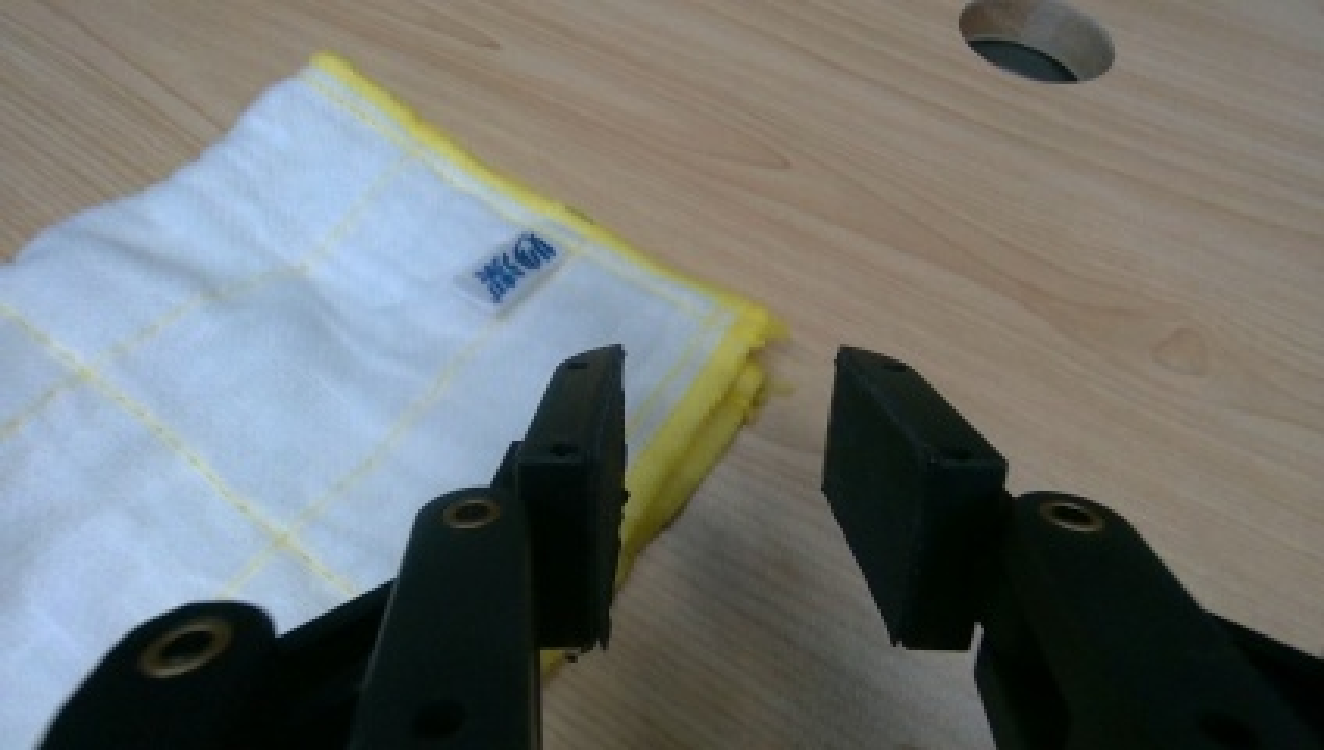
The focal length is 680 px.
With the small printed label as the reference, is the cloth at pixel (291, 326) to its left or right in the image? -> left
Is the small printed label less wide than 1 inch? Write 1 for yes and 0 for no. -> 1
